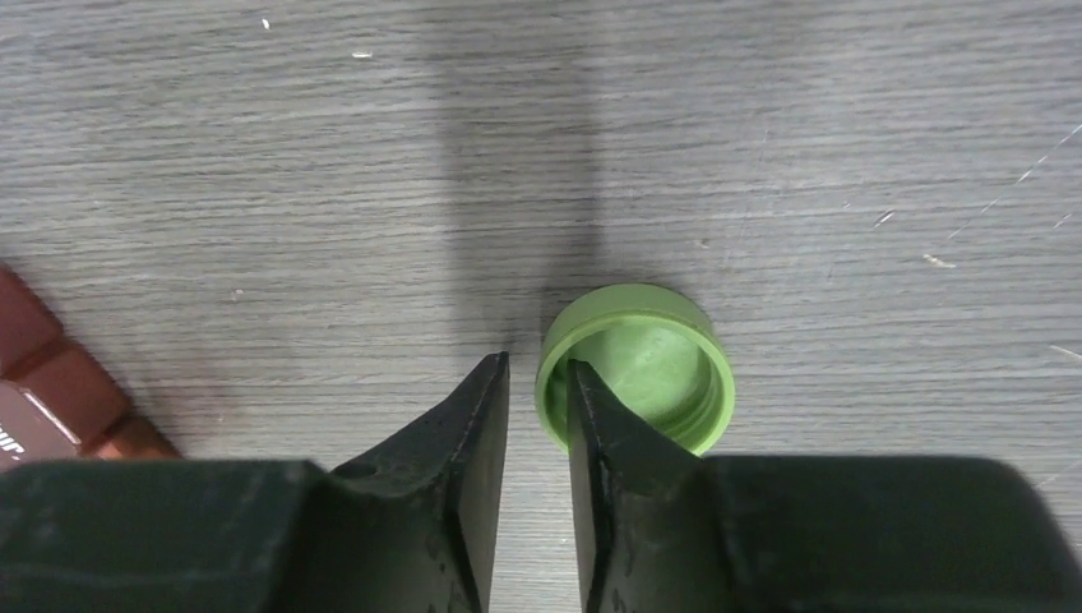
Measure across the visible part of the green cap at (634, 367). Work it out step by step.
Real size ~ 4.6 cm
Opposite edges: (539, 365), (731, 370)
Size in the image = sqrt((731 - 539)**2 + (370 - 365)**2) = 192 px
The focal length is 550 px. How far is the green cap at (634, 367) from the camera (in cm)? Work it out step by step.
Distance from the camera = focal length * real size / size in the image = 550 * 4.6 / 192 = 13.2 cm
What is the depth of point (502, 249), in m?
0.14
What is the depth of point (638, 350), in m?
0.15
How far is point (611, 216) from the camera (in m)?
0.14
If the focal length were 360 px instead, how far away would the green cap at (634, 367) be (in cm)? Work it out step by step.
Distance from the camera = focal length * real size / size in the image = 360 * 4.6 / 192 = 8.6 cm
